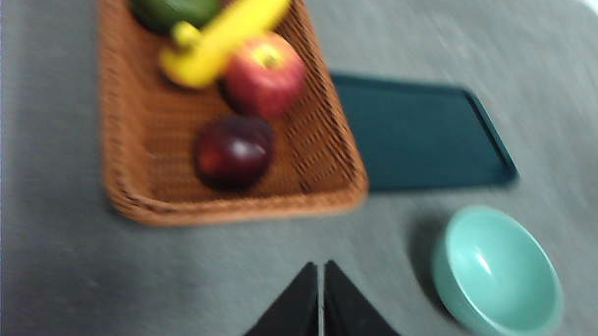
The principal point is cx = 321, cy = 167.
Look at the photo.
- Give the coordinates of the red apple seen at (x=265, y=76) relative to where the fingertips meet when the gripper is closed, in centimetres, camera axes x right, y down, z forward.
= [-4.9, -10.7, 25.6]
